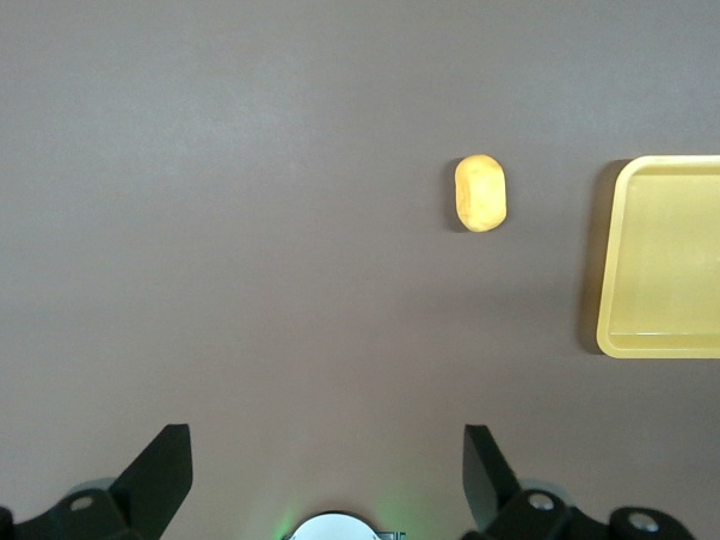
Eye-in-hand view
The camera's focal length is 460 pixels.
What's the camera depth reading for the point at x=247, y=447?
=> about 67.9 centimetres
Distance of the point at x=656, y=393 from the lens?
=> about 63.5 centimetres
Where along the depth axis is the point at x=672, y=360, counting from the camera?
=> about 62.5 centimetres
Less than 20 centimetres from the camera: is that where the point at x=584, y=153 is?
=> no
how far away is the point at x=290, y=235 from the camera in this shot
=> about 60.8 centimetres
Has the point at x=610, y=45 got more than 70 centimetres of space between it and the camera?
=> no
